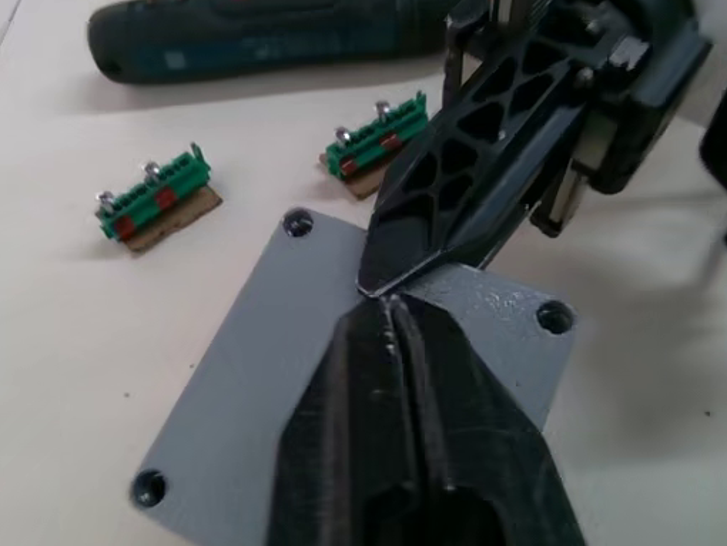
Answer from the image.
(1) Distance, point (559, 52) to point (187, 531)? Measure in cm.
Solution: About 13.2 centimeters.
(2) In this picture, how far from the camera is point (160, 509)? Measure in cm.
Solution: About 10.3 centimeters.
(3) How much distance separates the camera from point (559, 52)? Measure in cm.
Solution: About 13.4 centimeters.
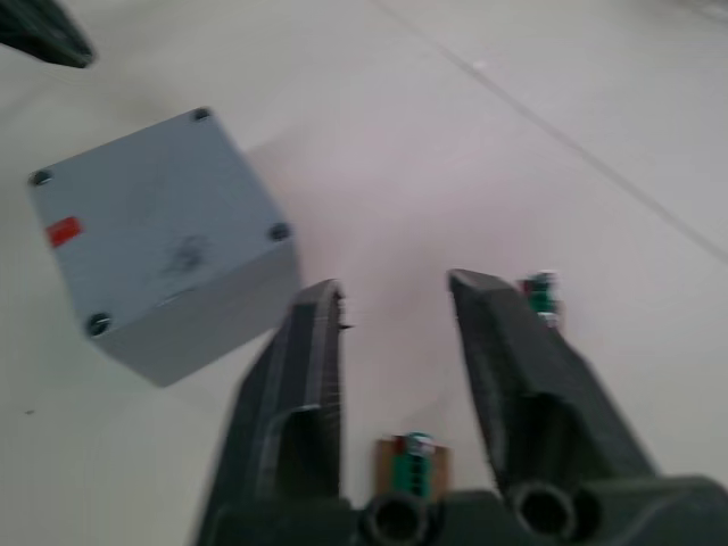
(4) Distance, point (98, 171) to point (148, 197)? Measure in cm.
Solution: About 2.2 centimeters.
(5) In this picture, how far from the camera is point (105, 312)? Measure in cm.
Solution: About 12.7 centimeters.
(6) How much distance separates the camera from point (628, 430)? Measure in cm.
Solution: About 6.2 centimeters.
